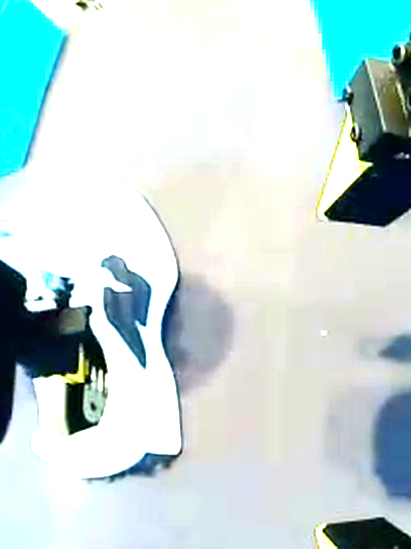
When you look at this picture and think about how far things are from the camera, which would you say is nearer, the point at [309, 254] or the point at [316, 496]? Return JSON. {"estimate": "point at [316, 496]"}
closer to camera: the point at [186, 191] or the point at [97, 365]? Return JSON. {"estimate": "point at [97, 365]"}
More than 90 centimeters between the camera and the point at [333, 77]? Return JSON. {"estimate": false}
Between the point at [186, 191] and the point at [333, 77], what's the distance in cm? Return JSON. {"estimate_cm": 20.6}
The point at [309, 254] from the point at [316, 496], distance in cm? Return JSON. {"estimate_cm": 20.1}
